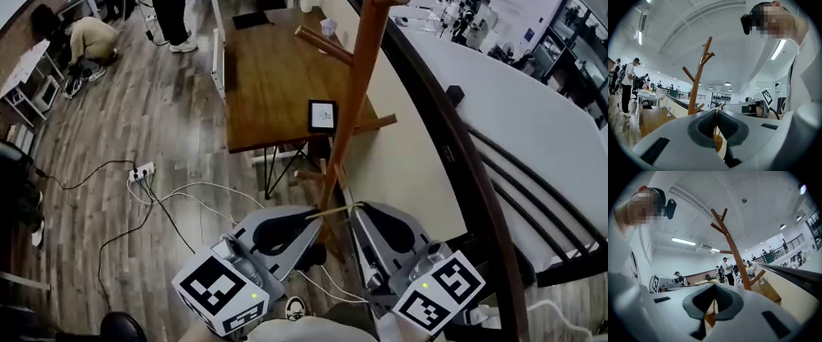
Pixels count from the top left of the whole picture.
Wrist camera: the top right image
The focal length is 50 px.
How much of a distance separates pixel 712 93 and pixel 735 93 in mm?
3405

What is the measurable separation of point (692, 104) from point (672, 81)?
618.2 cm

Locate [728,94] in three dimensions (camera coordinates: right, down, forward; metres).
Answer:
(1.953, 1.434, 7.115)

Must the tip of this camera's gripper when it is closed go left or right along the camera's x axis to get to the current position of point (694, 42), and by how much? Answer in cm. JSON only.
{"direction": "left", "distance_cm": 109.7}

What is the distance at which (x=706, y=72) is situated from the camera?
4.68 meters

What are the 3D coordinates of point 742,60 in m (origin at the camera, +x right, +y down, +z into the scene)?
(1.707, -1.530, 2.731)

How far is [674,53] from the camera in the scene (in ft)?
8.79

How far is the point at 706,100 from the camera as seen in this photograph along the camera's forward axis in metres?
7.52

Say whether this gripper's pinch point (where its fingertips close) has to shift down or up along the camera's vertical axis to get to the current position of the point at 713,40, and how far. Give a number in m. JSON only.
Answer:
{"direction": "up", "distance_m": 2.140}

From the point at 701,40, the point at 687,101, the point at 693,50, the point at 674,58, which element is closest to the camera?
the point at 701,40

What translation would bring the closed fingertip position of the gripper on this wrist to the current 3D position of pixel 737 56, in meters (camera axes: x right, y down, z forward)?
(1.279, -1.700, 2.466)

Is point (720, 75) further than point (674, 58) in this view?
Yes

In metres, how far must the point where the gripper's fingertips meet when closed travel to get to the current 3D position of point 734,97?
7.42

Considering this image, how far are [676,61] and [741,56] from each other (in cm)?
479.3

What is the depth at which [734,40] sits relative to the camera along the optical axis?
1.70m

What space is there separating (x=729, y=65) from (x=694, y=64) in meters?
2.86

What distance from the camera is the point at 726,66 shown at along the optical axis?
11.921 feet

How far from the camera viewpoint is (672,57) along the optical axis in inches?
122.91

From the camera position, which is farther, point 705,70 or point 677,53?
point 705,70

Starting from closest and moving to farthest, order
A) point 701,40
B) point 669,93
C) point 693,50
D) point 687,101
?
point 701,40 → point 693,50 → point 669,93 → point 687,101

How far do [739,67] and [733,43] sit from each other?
1.88 metres

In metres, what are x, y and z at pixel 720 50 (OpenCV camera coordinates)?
(0.257, -1.874, 2.411)

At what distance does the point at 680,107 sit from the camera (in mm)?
673

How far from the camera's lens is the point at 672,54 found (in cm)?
273.8

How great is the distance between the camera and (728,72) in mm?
4153

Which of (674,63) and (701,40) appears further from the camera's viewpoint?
(674,63)

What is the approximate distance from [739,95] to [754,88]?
4420mm
